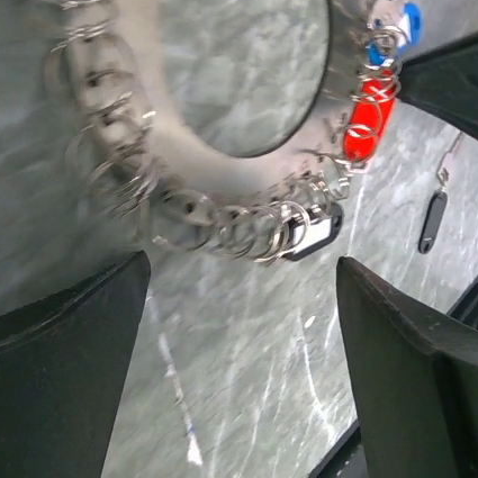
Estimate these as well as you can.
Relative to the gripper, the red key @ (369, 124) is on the right.
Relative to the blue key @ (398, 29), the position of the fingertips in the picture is lower.
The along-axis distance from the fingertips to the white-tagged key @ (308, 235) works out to 50 mm.
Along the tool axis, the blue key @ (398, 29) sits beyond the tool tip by 133 mm.
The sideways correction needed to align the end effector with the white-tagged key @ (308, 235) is 31 mm right.
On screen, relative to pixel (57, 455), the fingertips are higher.
